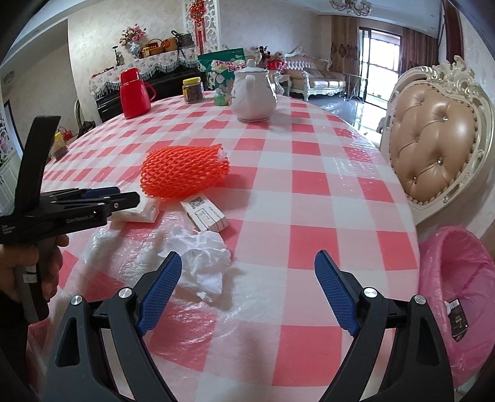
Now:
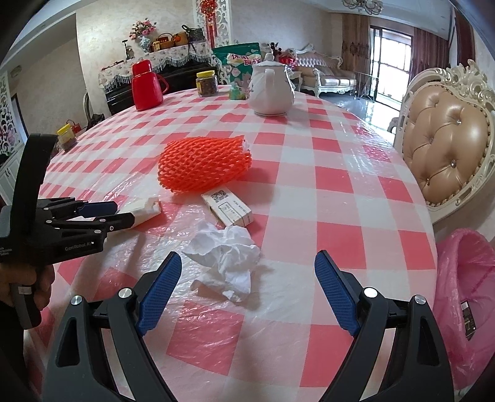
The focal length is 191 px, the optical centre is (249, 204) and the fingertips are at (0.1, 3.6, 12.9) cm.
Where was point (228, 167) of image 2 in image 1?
[205, 175]
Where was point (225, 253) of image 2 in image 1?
[196, 256]
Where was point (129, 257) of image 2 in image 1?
[115, 261]
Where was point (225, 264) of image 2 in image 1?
[196, 267]
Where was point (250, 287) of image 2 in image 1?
[221, 288]
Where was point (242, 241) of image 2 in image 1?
[213, 246]
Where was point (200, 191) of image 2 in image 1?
[179, 198]
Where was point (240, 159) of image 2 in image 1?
[216, 167]
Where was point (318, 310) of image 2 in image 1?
[289, 310]
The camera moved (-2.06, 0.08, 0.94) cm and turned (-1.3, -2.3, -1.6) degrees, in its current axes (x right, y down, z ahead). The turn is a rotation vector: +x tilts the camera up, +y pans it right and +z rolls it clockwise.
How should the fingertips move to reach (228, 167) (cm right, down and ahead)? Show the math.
Match in image 1: (205, 175)
Lens distortion: too large to triangulate
Estimated depth ~ 22.0 cm
Right of the camera = (x - centre x) * depth / focal length = (228 - 249) * 22.0 / 191 = -2.4 cm
Down from the camera = (y - centre y) * depth / focal length = (167 - 204) * 22.0 / 191 = -4.3 cm
Offset = (right, down, depth) - fingertips = (-2.4, -4.3, 22.0) - (0.1, 3.6, 12.9) = (-2.5, -7.9, 9.1) cm
Between the fingers? no
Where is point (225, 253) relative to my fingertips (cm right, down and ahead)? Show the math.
Match in image 1: (196, 256)
Lens distortion: too large to triangulate
Estimated depth ~ 14.7 cm
Right of the camera = (x - centre x) * depth / focal length = (225 - 249) * 14.7 / 191 = -1.8 cm
Down from the camera = (y - centre y) * depth / focal length = (253 - 204) * 14.7 / 191 = 3.8 cm
Offset = (right, down, depth) - fingertips = (-1.8, 3.8, 14.7) - (0.1, 3.6, 12.9) = (-1.9, 0.2, 1.8) cm
Between the fingers? no
